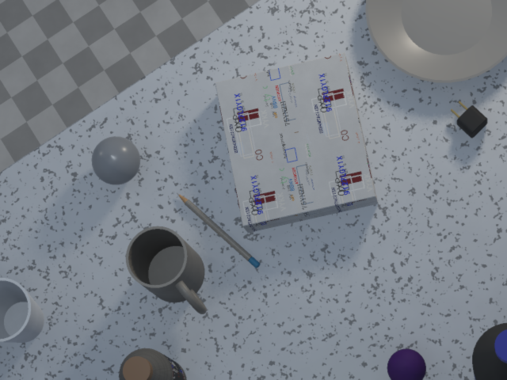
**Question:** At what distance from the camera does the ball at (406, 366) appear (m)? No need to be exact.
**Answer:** It's about 1.7 meters away.

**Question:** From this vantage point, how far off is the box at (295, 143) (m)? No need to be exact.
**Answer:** The depth is 1.8 meters.

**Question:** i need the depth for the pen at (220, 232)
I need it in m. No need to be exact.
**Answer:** Roughly 1.8 meters.

